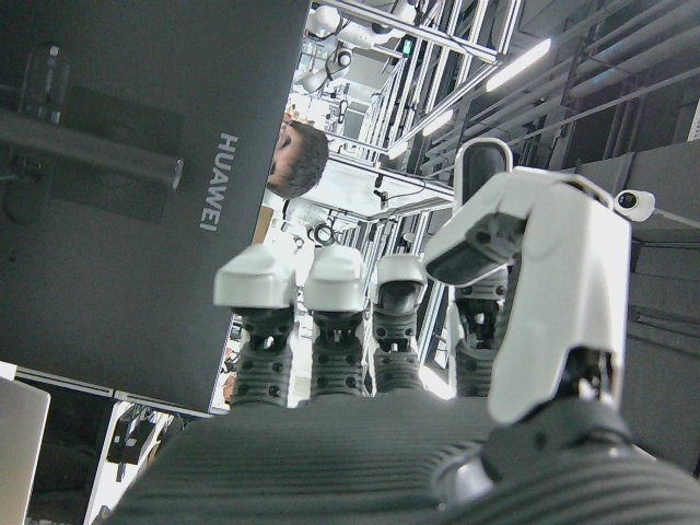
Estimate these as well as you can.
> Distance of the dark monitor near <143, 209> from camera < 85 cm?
Yes.
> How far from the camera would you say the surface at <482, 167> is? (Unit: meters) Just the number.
0.206
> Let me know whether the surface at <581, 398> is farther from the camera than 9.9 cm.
No.
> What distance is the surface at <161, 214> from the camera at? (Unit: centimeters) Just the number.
56.7
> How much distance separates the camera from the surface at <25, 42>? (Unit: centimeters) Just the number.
53.0
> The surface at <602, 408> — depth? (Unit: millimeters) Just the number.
74
